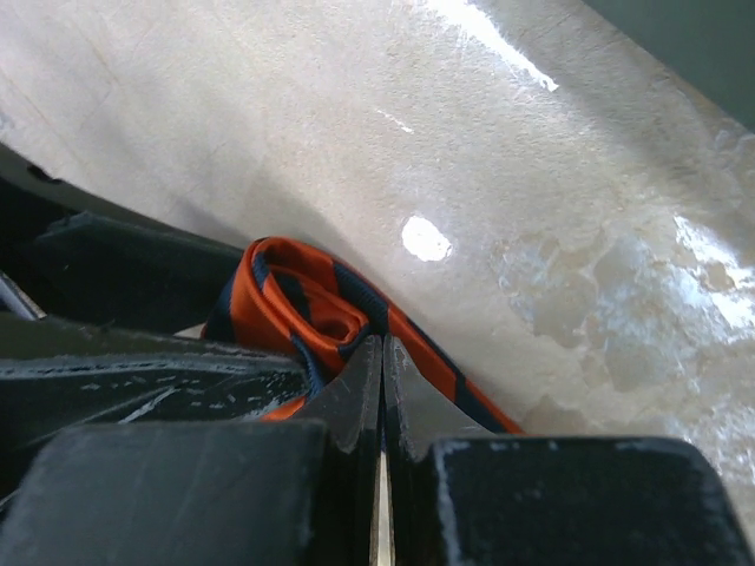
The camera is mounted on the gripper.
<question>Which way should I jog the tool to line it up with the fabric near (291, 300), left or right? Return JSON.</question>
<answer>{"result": "left"}</answer>
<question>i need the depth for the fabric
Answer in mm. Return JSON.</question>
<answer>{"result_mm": 145}</answer>
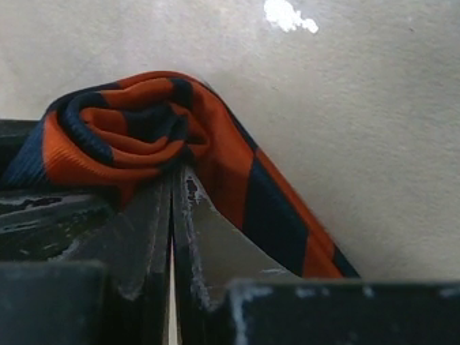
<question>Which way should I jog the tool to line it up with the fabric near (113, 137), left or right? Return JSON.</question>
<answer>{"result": "left"}</answer>
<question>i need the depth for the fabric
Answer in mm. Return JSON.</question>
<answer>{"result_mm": 121}</answer>
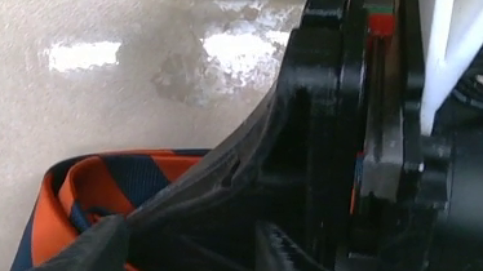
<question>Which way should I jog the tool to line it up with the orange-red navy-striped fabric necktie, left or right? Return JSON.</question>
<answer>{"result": "left"}</answer>
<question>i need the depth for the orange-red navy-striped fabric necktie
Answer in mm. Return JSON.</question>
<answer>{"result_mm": 202}</answer>
